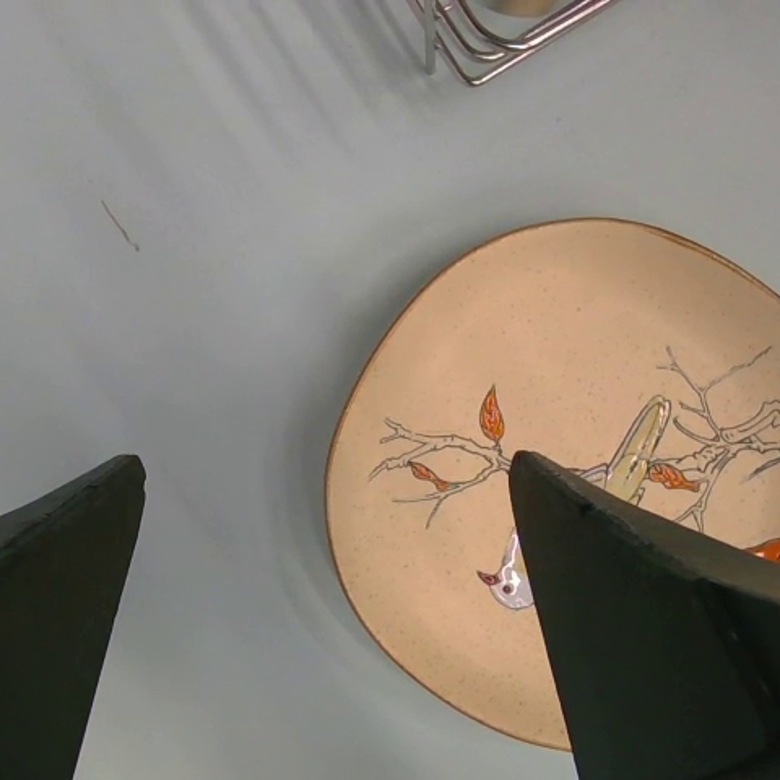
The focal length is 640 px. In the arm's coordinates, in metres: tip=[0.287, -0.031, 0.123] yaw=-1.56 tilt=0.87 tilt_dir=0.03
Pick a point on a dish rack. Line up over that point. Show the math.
Dish rack: at (459, 33)
Where the gripper would land: (333, 439)
Error right in the picture ≈ 0.051 m
Error up in the picture ≈ 0.162 m
Picture right, in the arm's axes = (cos(yaw), sin(yaw)) = (cos(-1.56), sin(-1.56)) = (0.011, -1.000)
Picture up, in the arm's axes = (-sin(yaw), cos(yaw)) = (1.000, 0.011)
Move = error right * picture right + error up * picture up = 0.051 * (0.011, -1.000) + 0.162 * (1.000, 0.011) = (0.163, -0.049) m
Goal = tip + move = (0.287, -0.031) + (0.163, -0.049) = (0.450, -0.080) m
Length of the move = sqrt(0.163^2 + (-0.049)^2) = 0.170 m
Lined up to begin with (within 0.02 m)? 0.170 >= 0.02, so no
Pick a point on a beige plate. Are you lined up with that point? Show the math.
Beige plate: at (603, 345)
Where the gripper would land: (333, 439)
Error right in the picture ≈ 0.108 m
Error up in the picture ≈ 0.036 m
Picture right, in the arm's axes = (cos(yaw), sin(yaw)) = (cos(-1.56), sin(-1.56)) = (0.011, -1.000)
Picture up, in the arm's axes = (-sin(yaw), cos(yaw)) = (1.000, 0.011)
Move = error right * picture right + error up * picture up = 0.108 * (0.011, -1.000) + 0.036 * (1.000, 0.011) = (0.037, -0.108) m
Goal = tip + move = (0.287, -0.031) + (0.037, -0.108) = (0.324, -0.139) m
Length of the move = sqrt(0.037^2 + (-0.108)^2) = 0.114 m
Lined up (within 0.02 m)? 0.114 >= 0.02, so no
